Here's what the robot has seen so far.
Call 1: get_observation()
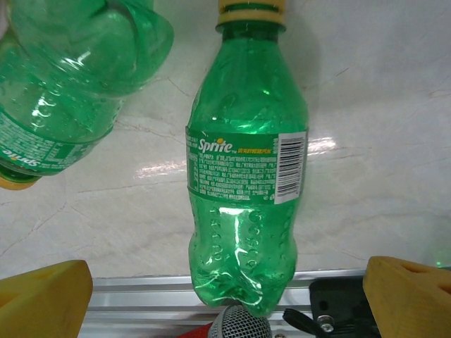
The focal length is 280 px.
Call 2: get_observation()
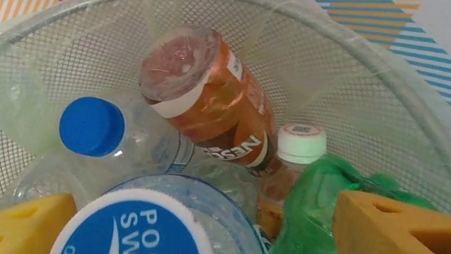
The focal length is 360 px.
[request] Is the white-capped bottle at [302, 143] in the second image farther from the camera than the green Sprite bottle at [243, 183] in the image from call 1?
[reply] Yes
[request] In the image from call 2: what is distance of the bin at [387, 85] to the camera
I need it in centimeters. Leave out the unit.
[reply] 15.9
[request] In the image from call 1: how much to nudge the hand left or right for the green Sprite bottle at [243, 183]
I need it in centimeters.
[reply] 0.7 to the right
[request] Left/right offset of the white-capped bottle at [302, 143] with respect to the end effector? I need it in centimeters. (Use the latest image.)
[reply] 5.9 to the right
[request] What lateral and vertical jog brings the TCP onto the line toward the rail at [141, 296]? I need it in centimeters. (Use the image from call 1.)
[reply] 7.9 to the left / 15.1 down
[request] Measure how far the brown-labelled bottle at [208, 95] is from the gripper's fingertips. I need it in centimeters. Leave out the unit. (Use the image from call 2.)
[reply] 9.3
